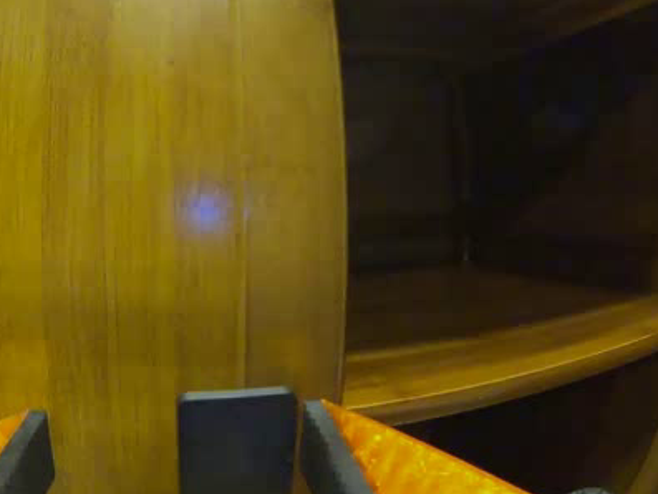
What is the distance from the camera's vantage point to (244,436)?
148 mm

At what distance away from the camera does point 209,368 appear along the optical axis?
160 millimetres

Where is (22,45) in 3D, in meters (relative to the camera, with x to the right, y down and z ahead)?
(-0.089, -0.068, 0.128)

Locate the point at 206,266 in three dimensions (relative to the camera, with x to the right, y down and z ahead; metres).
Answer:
(-0.037, 0.007, 0.157)

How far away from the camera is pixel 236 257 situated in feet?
0.53

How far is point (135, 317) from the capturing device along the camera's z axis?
150 millimetres

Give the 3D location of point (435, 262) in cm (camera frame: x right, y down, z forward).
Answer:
(11.8, 2.1, 57.8)

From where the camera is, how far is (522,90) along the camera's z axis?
0.46 m

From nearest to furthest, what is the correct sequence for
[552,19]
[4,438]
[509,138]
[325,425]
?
[4,438] → [325,425] → [552,19] → [509,138]

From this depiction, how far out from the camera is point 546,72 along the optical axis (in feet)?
1.39

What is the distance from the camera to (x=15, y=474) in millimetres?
102

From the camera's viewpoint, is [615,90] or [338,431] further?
[615,90]

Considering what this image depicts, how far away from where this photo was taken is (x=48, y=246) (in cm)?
13.9

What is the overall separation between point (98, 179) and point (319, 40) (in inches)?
3.43

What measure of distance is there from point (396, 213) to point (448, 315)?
0.813ft

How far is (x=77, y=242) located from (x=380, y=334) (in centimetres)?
18.9

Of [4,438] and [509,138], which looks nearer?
[4,438]

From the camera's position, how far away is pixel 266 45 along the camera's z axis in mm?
155

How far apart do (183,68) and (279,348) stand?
104 millimetres

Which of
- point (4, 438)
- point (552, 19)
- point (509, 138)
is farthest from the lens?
point (509, 138)

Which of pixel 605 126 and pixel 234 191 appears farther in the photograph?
pixel 605 126

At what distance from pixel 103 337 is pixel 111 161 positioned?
0.06 metres

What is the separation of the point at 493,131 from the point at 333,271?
0.41m
